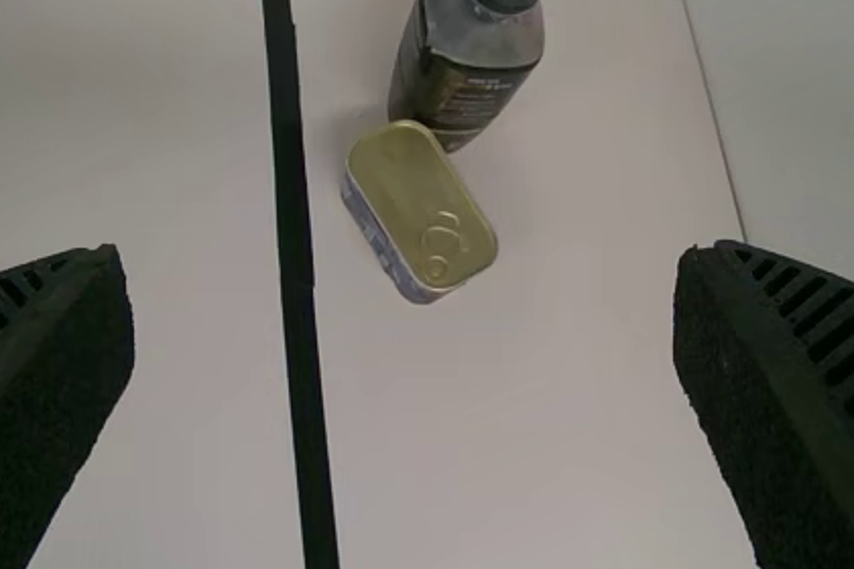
Quick check: width of the small gold-lidded tin?
Close to 0.06 metres.
How far is the small gold-lidded tin from where the picture was taken?
It's about 0.45 metres away.
Please estimate the real-world length of the small gold-lidded tin, taking its longest visible dimension.
I'd put the small gold-lidded tin at 0.10 metres.
